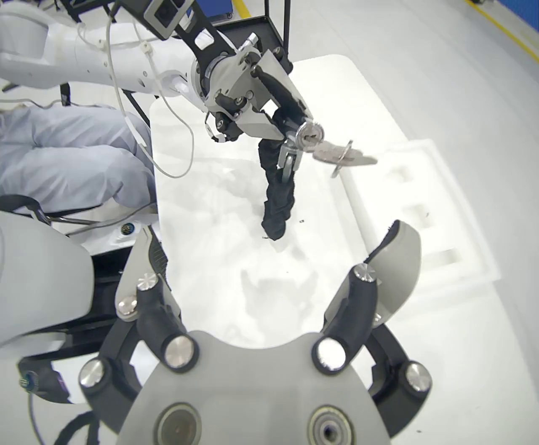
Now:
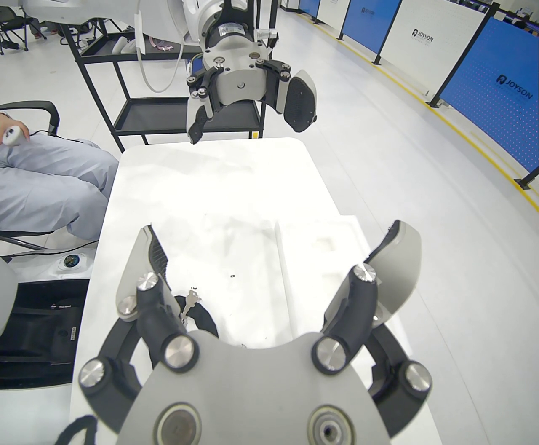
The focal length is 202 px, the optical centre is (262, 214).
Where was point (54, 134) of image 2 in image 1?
[69, 102]
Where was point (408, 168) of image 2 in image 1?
[455, 80]
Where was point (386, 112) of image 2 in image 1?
[422, 13]
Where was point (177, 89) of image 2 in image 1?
hidden
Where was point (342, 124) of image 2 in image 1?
[372, 35]
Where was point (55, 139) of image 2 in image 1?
[72, 108]
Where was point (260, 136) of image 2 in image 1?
hidden
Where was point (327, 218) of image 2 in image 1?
[398, 145]
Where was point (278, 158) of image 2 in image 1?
[322, 82]
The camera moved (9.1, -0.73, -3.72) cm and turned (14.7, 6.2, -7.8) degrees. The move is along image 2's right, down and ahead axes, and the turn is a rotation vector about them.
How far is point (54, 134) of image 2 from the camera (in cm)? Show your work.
Match in image 1: (69, 102)
Lens distortion: too large to triangulate
Depth by eye ≈ 81.5 cm
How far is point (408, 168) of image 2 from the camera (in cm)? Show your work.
Match in image 1: (455, 80)
Lens distortion: too large to triangulate
Depth by eye ≈ 180.6 cm
